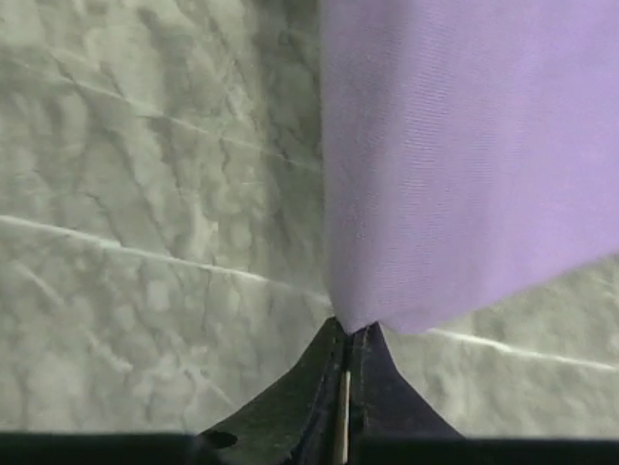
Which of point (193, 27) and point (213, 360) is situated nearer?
point (193, 27)

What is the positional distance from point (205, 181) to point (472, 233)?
88 millimetres

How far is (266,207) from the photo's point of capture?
0.183 metres

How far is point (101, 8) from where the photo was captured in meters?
0.158

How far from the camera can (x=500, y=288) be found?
211 millimetres

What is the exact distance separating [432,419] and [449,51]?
11.5 cm

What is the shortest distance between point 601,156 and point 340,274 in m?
0.109

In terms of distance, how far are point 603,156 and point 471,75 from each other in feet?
0.230

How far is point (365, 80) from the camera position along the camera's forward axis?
16.1 cm

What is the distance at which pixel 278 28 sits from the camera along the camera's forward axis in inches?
6.64

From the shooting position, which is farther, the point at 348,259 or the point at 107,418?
the point at 107,418

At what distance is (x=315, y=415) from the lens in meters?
0.085

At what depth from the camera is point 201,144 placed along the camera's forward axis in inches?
6.83

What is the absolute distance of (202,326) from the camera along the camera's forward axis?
19.1 cm

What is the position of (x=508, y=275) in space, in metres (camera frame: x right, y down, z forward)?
(0.073, 0.016, 0.209)

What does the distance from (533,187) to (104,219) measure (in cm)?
13.9

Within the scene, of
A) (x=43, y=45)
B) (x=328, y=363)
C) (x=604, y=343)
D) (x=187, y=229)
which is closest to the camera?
(x=328, y=363)

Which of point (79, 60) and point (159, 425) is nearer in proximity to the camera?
point (79, 60)

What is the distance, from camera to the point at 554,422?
9.51 inches

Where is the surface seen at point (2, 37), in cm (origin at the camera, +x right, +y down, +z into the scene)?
(-7.6, -4.8, 15.5)

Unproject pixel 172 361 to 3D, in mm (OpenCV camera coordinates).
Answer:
(-44, 42, 192)

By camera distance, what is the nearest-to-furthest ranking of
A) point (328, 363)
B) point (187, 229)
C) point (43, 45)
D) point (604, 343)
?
point (328, 363), point (43, 45), point (187, 229), point (604, 343)

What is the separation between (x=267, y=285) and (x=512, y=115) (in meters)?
0.096
